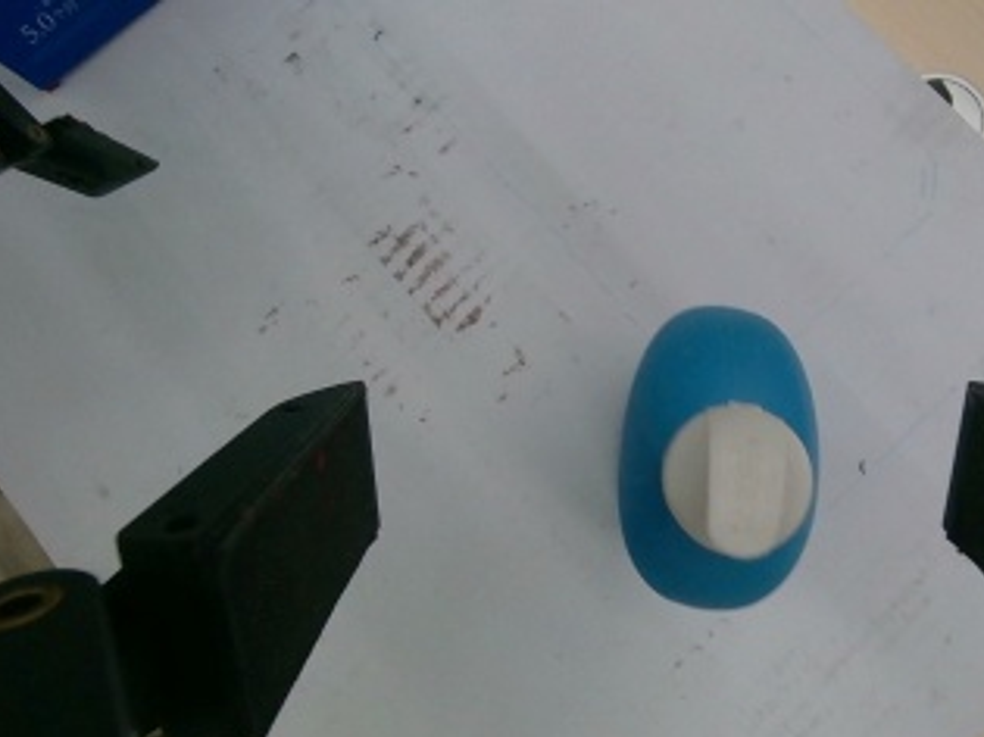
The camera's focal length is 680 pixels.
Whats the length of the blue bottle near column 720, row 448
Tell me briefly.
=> Around 8.2 cm, longest side.
